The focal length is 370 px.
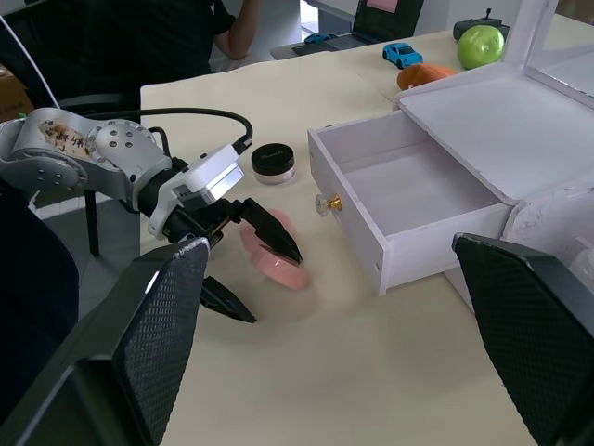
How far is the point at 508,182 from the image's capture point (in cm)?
23.0

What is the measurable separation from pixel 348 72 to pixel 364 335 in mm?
540

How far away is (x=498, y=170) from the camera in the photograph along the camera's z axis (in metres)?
0.240

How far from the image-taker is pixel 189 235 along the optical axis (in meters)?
0.282

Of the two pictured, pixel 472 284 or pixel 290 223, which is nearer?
pixel 472 284

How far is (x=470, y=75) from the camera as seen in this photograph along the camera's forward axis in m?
0.339

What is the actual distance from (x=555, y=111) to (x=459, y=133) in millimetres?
84

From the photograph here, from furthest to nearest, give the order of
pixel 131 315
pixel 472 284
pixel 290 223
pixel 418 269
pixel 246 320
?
pixel 290 223 > pixel 246 320 > pixel 418 269 > pixel 472 284 > pixel 131 315

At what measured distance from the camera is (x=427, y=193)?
30.3 cm

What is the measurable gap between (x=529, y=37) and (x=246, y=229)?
312 mm

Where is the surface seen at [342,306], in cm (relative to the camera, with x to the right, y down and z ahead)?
(3.8, 7.3, 30.8)

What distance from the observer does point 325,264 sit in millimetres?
342

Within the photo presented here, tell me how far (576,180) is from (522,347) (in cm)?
20.3

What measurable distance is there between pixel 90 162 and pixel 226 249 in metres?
0.142

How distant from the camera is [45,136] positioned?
11.58 inches

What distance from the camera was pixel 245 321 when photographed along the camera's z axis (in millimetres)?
297

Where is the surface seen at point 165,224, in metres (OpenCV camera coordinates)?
(-0.102, 0.004, 0.282)

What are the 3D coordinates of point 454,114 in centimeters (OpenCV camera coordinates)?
(13.0, -8.7, 30.0)

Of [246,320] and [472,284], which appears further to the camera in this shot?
[246,320]

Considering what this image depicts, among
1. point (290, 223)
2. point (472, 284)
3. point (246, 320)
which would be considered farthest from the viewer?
point (290, 223)

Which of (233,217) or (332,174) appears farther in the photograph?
(233,217)

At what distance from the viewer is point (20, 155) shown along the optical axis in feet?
0.948

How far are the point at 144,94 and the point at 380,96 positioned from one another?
42.6cm
